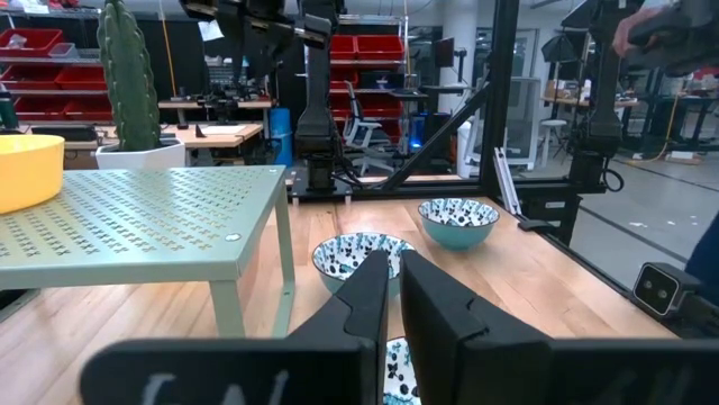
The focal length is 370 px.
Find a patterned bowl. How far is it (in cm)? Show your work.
Location: (463, 232)
Endpoints: (424, 224), (493, 224)
Span in the image = 493 - 424 = 69 px
Real span ≈ 9.5 cm
Depth = focal length · real span / span in the image = 370 · 9.5 / 69 = 50.9 cm
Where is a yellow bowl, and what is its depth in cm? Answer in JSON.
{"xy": [30, 152], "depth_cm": 27.4}
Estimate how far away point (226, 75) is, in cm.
461.1
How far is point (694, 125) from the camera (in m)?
3.80
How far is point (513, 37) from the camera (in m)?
0.72
